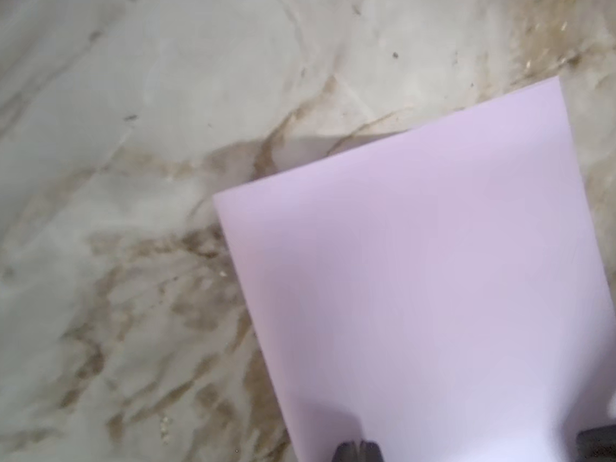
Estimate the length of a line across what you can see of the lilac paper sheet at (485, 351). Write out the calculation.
True size: about 9.8 cm
Edges: (279, 401), (614, 320)
Apparent size = sqrt((614 - 279)^2 + (401 - 320)^2) = 345 px
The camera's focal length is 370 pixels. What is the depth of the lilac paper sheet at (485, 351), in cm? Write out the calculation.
Distance = focal length * true size / apparent size = 370 * 9.8 / 345 = 10.5 cm
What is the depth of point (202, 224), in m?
0.089
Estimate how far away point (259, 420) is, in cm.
9.6
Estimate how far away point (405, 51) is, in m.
0.092
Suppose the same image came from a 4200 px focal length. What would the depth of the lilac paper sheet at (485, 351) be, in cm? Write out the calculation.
Distance = focal length * true size / apparent size = 4200 * 9.8 / 345 = 119.3 cm
